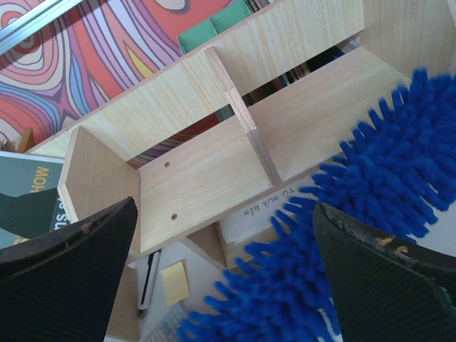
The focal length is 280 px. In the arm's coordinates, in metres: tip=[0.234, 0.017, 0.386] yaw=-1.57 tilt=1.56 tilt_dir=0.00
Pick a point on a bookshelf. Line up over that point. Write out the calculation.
Bookshelf: pixel (211, 176)
Going straight down, the gripper lands at: (276, 267)
Gap right in the picture ≈ -0.083 m
Gap up in the picture ≈ 0.144 m
Picture right, in the arm's axes = (cos(yaw), sin(yaw)) = (cos(-1.57), sin(-1.57)) = (0.001, -1.000)
Picture up, in the arm's axes = (-sin(yaw), cos(yaw)) = (1.000, 0.001)
Move = gap right · picture right + gap up · picture up = -0.083 · (0.001, -1.000) + 0.144 · (1.000, 0.001) = (0.144, 0.083) m
New position = tip + move = (0.234, 0.017) + (0.144, 0.083) = (0.378, 0.100) m
Distance to move = √(0.144² + 0.083²) = 0.166 m
Already lined up (within 0.02 m)? 0.166 ≥ 0.02, so no
